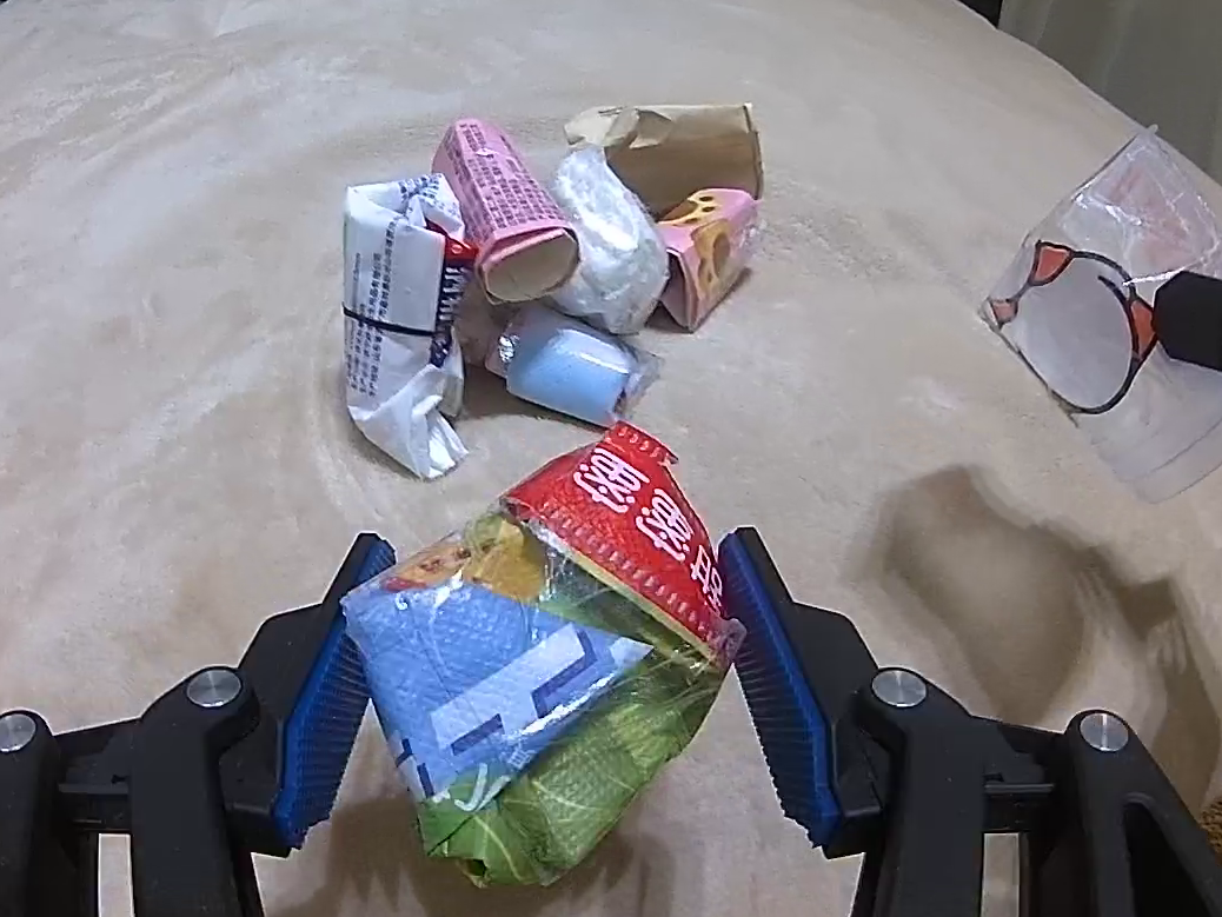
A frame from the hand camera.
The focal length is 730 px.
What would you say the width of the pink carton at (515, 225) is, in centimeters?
2.7 cm
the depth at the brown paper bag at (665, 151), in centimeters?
Estimated at 31.3 cm.
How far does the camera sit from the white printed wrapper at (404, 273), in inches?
Close to 7.8 in.
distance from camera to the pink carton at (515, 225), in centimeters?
That's 20.8 cm.
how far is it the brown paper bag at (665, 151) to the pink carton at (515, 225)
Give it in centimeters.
It comes to 13.3 cm.
